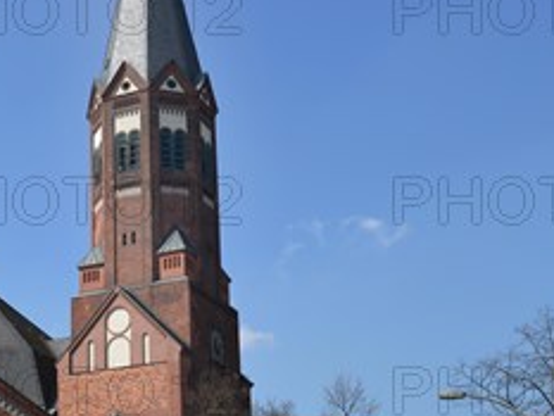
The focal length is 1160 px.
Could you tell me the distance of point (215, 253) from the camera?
2373 inches

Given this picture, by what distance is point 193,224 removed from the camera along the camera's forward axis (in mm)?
57923

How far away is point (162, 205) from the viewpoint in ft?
189

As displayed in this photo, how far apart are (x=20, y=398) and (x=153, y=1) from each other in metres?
22.2

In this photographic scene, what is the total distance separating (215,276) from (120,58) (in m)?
12.5

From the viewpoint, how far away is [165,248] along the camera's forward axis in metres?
56.3

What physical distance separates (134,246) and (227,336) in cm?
708

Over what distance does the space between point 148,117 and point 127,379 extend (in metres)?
13.5

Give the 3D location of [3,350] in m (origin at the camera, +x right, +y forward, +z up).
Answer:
(-14.18, 59.17, -7.40)

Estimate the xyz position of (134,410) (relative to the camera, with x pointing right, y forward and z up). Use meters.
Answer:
(-6.60, 53.29, -9.37)

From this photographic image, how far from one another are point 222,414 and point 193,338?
8134 millimetres

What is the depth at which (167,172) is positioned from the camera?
2302 inches

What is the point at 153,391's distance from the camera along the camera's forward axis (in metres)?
53.2

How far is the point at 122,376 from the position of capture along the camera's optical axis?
5408cm

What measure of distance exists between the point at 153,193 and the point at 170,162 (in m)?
2.07

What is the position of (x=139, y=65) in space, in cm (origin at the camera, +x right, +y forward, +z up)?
(-715, 6021, 738)

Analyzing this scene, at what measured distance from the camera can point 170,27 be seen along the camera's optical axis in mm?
62241

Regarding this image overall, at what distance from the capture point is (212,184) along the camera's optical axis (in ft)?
202
